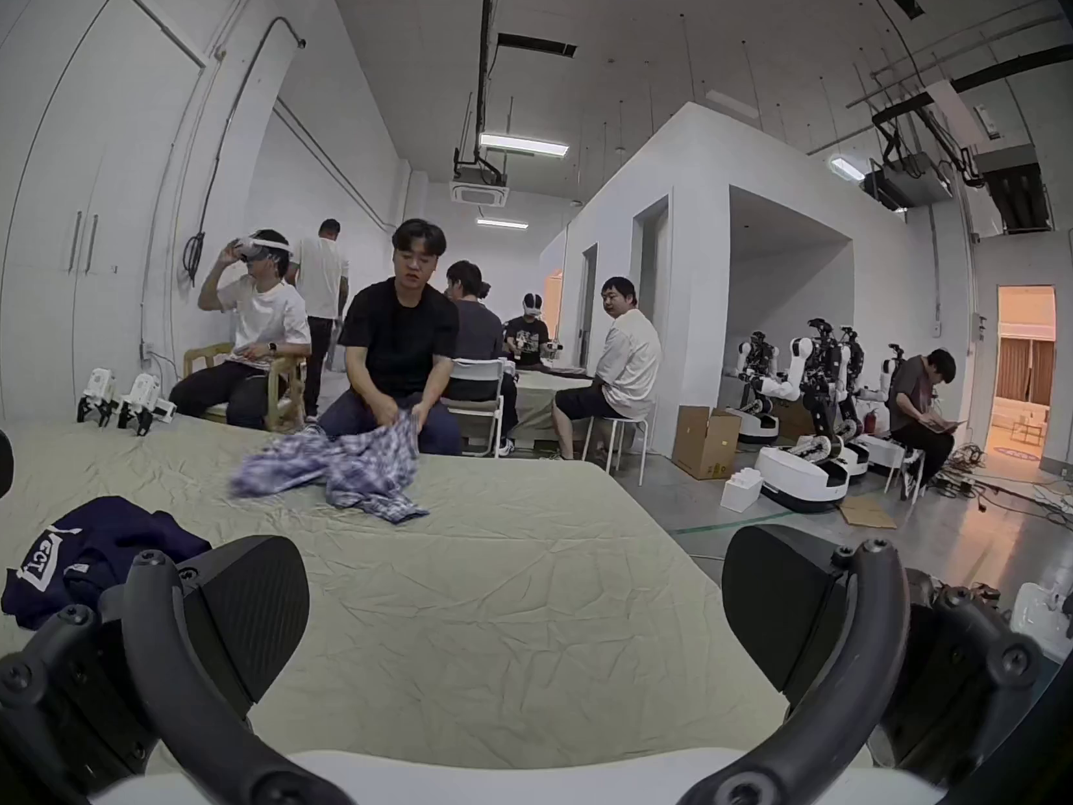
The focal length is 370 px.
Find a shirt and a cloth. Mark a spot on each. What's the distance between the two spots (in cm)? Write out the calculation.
Shirt: at (402, 339), depth ≈ 138.6 cm
Cloth: at (367, 471), depth ≈ 77.7 cm
Offset in the image plane ≈ 33.6 cm
Depth offset = 138.6 − 77.7 = 60.9 cm
Total distance = √(offset in the image plane² + depth offset²) = √(33.6² + 60.9²) = 69.6 cm
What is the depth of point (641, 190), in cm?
362.3
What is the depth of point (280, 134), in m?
3.312
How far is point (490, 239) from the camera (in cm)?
869.2
